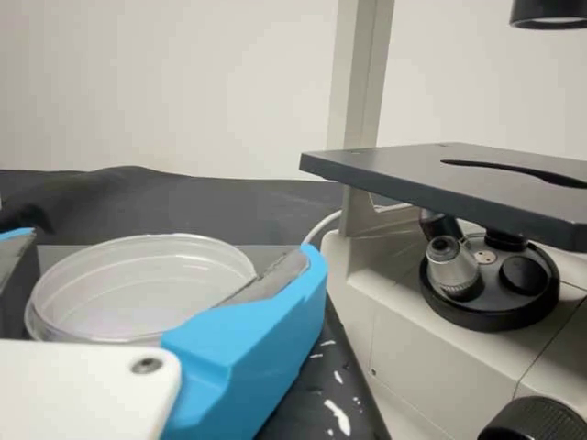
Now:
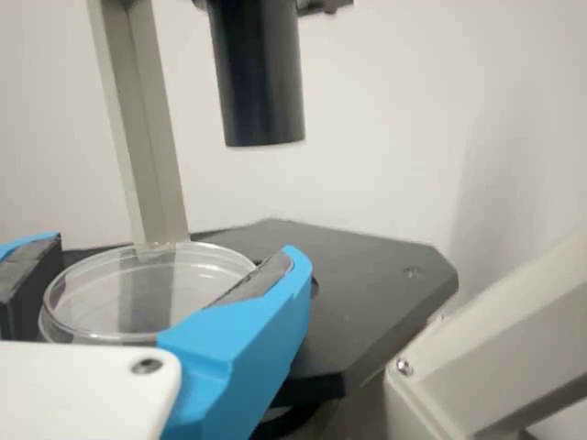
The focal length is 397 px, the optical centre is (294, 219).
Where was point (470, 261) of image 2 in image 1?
out of view
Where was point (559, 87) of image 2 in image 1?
out of view
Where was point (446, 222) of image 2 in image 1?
out of view
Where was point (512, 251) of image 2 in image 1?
out of view
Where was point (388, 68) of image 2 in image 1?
out of view
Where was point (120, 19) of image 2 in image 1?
out of view
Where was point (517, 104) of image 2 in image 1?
out of view
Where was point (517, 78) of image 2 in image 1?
out of view
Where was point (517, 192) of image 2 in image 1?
out of view
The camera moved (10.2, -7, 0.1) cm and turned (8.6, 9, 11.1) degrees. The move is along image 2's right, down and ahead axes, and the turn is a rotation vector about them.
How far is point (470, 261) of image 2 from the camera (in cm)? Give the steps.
Match in image 1: out of view, so can't triangulate
Depth by eye ≈ 41.1 cm
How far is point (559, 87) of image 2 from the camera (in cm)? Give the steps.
Match in image 1: out of view, so can't triangulate
Depth by eye ≈ 33.7 cm
